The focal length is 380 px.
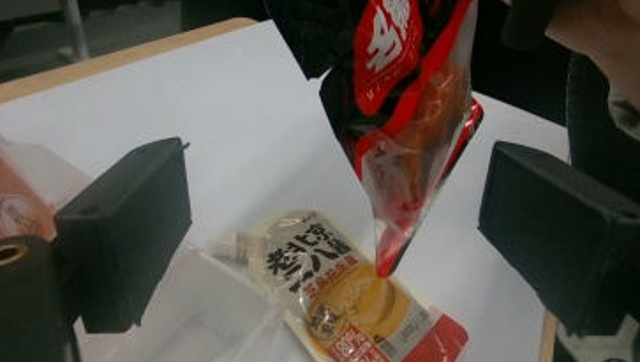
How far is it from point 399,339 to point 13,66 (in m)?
2.07

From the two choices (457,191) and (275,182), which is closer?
(275,182)

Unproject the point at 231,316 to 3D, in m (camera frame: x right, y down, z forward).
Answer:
(-0.052, 0.081, 0.227)

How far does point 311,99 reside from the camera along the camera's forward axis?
0.48 m

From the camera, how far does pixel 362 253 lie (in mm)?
290

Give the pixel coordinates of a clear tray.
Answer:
(201, 332)

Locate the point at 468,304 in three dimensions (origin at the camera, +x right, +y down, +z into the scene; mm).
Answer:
(108, 90, 282)

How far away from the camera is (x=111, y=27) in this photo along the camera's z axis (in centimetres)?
204.5

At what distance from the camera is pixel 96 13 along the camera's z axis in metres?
2.13

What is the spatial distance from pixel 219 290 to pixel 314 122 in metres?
0.26

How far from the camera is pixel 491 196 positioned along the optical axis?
99 millimetres

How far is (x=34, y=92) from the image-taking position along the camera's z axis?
42.0 centimetres

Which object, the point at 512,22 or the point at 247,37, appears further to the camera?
the point at 247,37

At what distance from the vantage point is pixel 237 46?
1.854ft

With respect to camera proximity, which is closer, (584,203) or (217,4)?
(584,203)

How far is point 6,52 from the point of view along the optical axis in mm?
1714

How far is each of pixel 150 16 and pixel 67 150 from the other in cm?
228.9
